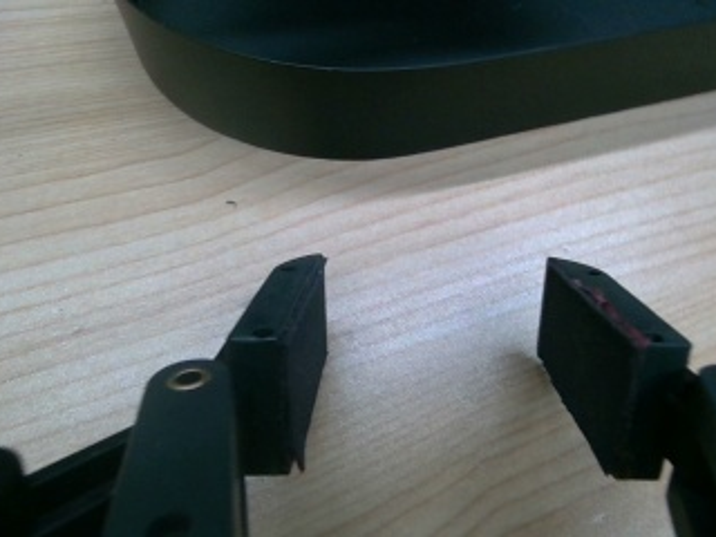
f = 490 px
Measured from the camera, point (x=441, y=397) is 0.104 m away.
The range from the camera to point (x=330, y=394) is 0.105 m.
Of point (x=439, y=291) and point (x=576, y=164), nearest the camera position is point (x=439, y=291).
